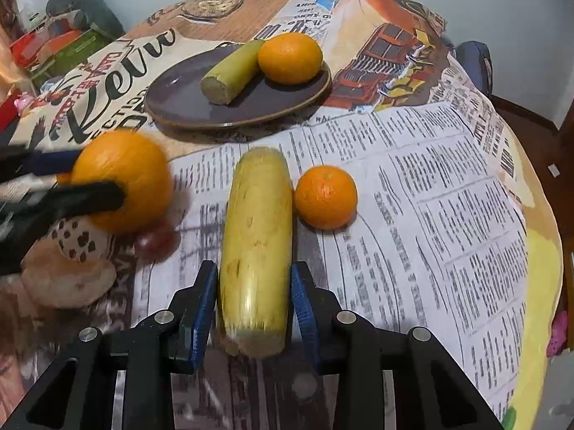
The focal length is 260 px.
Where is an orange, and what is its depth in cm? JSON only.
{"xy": [326, 192], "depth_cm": 13.2}
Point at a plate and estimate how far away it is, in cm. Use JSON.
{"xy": [174, 100], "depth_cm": 24.7}
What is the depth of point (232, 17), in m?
0.39
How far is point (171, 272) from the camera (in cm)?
14.2
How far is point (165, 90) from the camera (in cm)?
25.4
